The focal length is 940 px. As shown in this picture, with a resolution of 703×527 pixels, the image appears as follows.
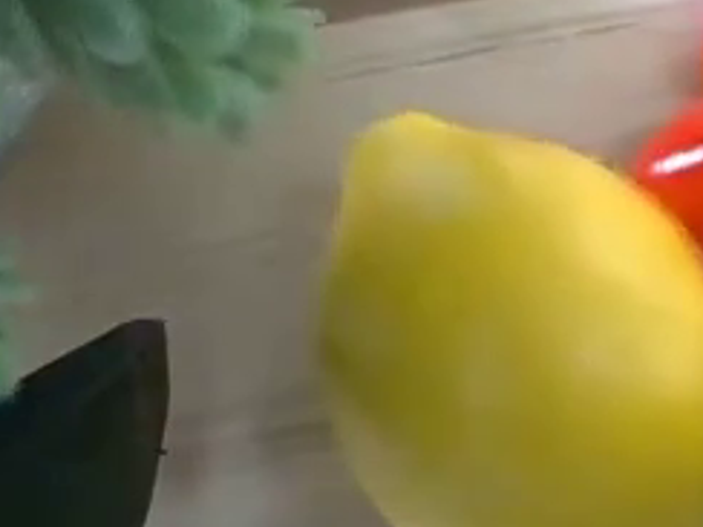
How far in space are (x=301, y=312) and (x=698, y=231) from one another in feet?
0.180

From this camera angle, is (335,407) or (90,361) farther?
(335,407)

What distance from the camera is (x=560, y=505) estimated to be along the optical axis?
3.81 inches

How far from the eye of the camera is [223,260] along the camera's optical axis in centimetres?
13.4

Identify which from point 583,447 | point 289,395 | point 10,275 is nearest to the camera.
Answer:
point 10,275

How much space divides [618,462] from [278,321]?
55mm

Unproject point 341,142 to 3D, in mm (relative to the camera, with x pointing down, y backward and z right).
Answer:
(-18, -136, -1)

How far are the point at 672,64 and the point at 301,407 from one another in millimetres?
75

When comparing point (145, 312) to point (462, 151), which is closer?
point (462, 151)

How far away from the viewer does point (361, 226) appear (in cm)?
10.2

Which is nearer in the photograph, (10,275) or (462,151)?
(10,275)

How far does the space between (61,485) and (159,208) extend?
0.062 metres

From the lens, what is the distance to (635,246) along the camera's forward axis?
0.097m

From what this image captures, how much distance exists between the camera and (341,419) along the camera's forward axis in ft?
0.357

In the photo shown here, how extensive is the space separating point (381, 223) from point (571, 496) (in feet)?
0.112

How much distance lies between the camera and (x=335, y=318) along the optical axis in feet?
0.341

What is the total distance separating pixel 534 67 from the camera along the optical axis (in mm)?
138

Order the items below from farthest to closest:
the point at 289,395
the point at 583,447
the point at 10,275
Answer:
the point at 289,395 → the point at 583,447 → the point at 10,275

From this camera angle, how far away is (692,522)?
0.313 ft

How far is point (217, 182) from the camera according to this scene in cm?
13.5

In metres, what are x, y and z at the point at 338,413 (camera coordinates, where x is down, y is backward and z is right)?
(0.017, -0.109, -0.001)

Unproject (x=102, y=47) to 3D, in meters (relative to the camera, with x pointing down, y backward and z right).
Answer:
(-0.016, -0.067, -0.018)
